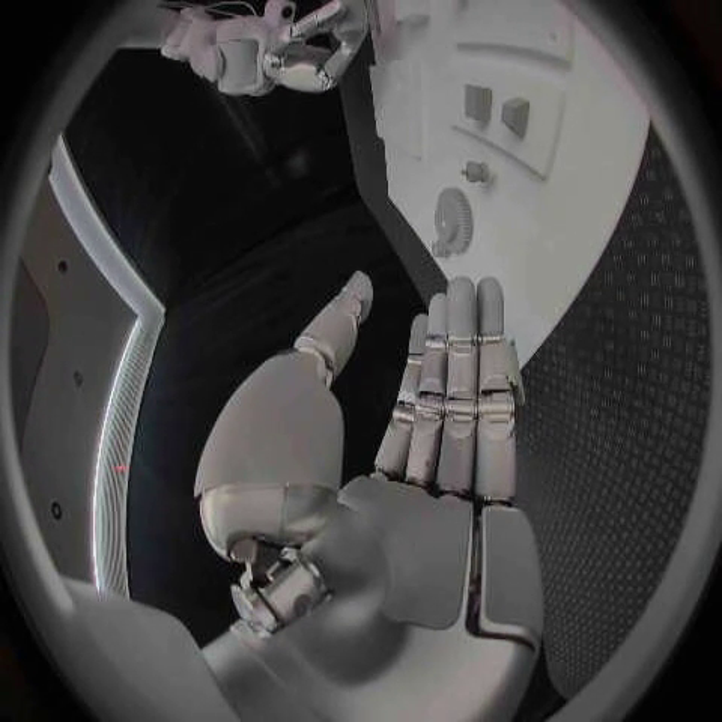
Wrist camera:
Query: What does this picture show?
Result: A wrist camera view of a metallic robot hand near a white surface with several small grey parts on it, with another robot hand at the top.
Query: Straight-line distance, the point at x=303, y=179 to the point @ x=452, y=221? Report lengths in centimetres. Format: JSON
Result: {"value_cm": 114.1}
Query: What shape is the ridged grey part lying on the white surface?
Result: It's round, with a toothed-looking edge.
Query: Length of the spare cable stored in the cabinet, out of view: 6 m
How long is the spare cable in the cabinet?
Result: 6 m
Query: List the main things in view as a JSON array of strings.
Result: ["robot hand in the foreground", "second robot hand", "white table surface", "round ridged grey part", "small grey blocks", "small knob-like part", "dark textured surface", "curved light strip"]
